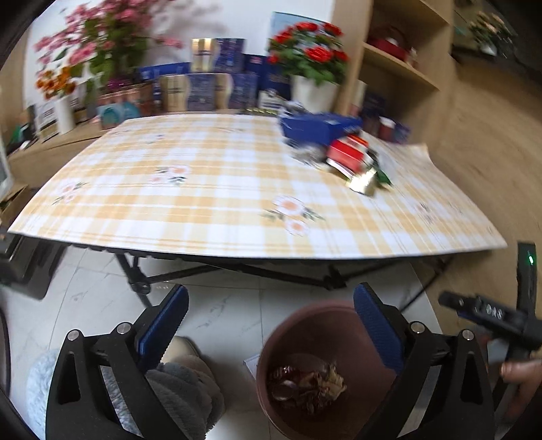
> Work out how far the point at <296, 357> is from the camera's viewpoint. In centimeters, please.
The camera is 41.0 centimeters from the point at <296, 357>.
> What's the distance from my viewpoint to the point at <259, 110>, in centimeters?
Around 80.7 centimeters.
> For the point at <182, 322> and the point at <418, 200>, which is farther from the camera?
The point at <182, 322> is further.
> Depth of the point at <385, 179> from the viewer, in centimeters?
Roughly 32.4 centimeters.
> The point at <351, 136> nearer to the lens than the point at <401, 142>? (Y/N)
Y.
